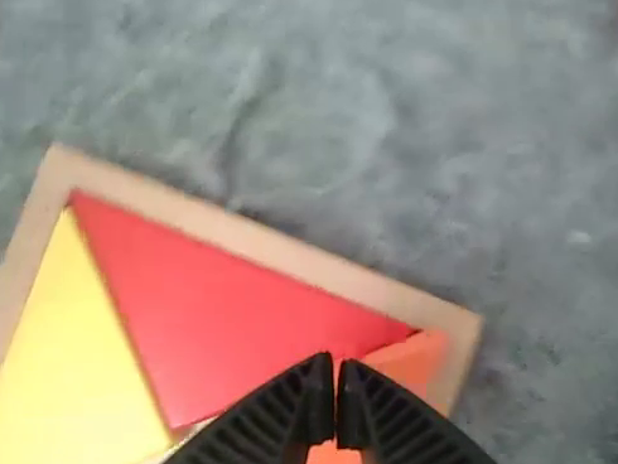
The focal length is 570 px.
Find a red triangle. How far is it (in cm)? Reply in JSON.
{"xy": [216, 323], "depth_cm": 14.9}
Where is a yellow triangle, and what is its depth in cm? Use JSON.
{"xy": [69, 417], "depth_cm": 15.0}
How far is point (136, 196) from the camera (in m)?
0.151
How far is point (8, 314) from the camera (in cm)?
15.1
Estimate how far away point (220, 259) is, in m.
0.150
